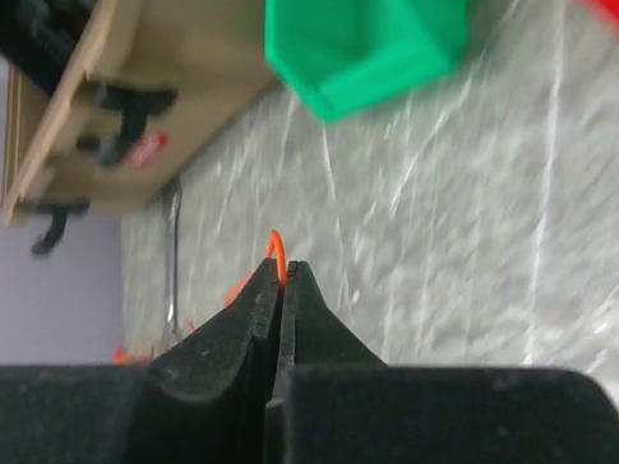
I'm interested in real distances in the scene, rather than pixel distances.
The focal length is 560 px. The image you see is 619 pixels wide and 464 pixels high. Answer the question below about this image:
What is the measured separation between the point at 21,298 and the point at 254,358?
0.811 metres

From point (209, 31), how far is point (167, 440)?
41.7cm

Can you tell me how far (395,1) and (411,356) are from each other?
215mm

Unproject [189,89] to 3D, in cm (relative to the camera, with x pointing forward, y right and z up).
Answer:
(48.2, -10.6, 12.6)

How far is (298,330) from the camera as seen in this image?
0.309 feet

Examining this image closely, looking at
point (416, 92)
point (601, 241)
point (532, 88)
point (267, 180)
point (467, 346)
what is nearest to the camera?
point (601, 241)

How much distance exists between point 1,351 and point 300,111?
1.832 feet

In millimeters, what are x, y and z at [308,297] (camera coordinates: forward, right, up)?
(112, 0, -13)

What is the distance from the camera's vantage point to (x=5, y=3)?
0.617 meters

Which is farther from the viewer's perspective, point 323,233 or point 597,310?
point 323,233

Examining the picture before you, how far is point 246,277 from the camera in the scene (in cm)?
53.3

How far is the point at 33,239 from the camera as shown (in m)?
0.816

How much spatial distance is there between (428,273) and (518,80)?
0.417ft

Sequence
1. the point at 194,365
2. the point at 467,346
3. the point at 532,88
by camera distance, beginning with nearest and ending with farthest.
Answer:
the point at 194,365
the point at 532,88
the point at 467,346

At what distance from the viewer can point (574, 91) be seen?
10.98 inches

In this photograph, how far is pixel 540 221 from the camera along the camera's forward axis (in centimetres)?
29.1

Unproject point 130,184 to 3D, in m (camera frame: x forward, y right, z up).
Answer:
(0.663, -0.215, 0.058)

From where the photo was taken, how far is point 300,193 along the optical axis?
47.0 cm

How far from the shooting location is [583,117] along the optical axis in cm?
27.5

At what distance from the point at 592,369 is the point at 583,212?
0.247 ft

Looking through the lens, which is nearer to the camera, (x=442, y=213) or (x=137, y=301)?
(x=442, y=213)

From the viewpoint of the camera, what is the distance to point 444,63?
30.6 cm

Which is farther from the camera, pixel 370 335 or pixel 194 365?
pixel 370 335
